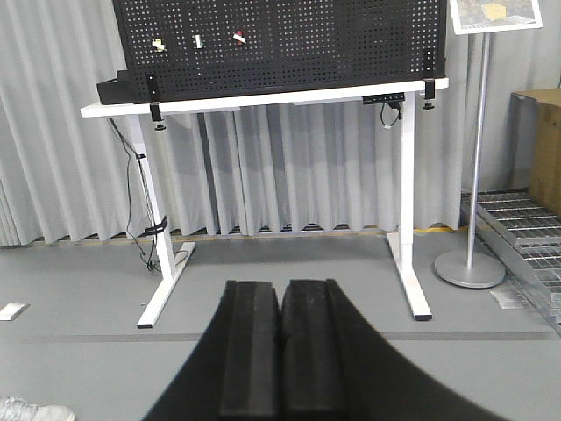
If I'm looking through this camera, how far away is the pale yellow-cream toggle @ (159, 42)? 1.34 meters
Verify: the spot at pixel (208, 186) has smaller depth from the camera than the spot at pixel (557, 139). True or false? False
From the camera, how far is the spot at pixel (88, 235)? 2.45 meters
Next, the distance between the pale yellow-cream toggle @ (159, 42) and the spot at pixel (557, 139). 1.57 meters
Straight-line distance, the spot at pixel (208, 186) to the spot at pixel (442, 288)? 1.21 meters
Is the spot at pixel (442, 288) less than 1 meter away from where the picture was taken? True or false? False
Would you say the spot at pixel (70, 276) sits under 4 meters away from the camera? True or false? True
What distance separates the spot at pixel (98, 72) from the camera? 2.08 meters
